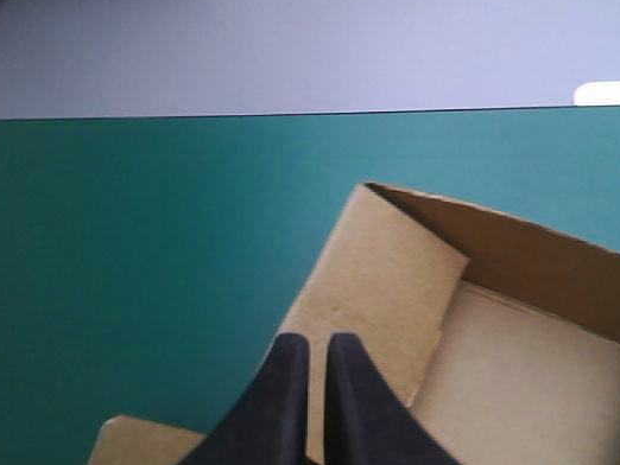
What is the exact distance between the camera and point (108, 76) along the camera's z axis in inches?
29.19

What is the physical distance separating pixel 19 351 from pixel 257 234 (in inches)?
9.04

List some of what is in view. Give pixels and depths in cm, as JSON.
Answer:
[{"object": "box", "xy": [525, 415], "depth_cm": 42.3}]

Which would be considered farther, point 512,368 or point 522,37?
point 522,37

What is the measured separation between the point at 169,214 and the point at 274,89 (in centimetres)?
20.0

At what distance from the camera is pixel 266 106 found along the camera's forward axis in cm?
65.3

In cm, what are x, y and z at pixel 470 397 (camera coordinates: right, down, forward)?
(11.8, 12.1, 43.4)

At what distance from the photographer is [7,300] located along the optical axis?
1.789ft

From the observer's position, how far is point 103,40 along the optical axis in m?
0.775

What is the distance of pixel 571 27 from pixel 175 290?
1.563 ft

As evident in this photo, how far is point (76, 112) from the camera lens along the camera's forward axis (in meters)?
0.724

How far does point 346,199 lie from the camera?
0.531m

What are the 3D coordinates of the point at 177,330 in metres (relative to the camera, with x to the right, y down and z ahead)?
(-0.113, 0.083, 0.503)

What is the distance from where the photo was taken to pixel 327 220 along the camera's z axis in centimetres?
52.6

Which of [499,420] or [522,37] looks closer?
[499,420]

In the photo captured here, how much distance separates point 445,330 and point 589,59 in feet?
1.053

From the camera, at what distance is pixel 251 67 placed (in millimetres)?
687
